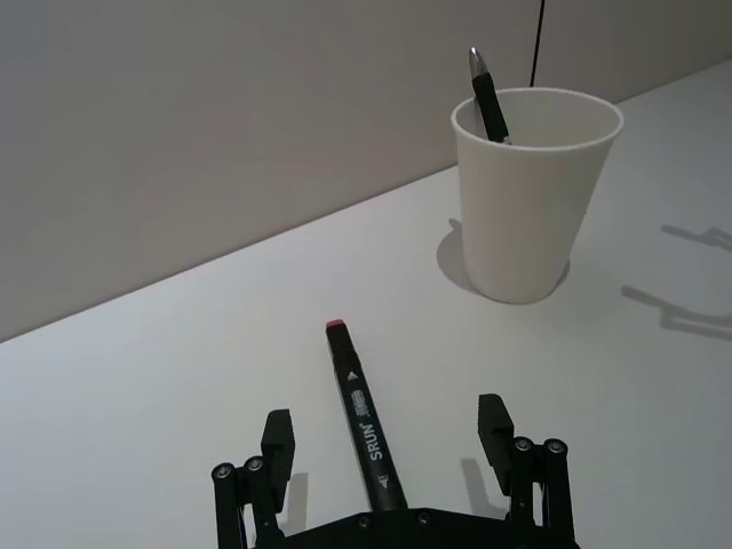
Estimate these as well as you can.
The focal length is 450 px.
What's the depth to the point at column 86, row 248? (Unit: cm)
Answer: 30.3
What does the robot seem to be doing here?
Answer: It seems to be reaching to pick up the black marker lying on the white surface.
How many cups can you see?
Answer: There is one white cup.
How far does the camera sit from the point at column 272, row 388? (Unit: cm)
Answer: 24.5
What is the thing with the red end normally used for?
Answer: It is a marker, normally used for writing or drawing.
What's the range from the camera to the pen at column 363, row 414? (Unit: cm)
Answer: 21.0
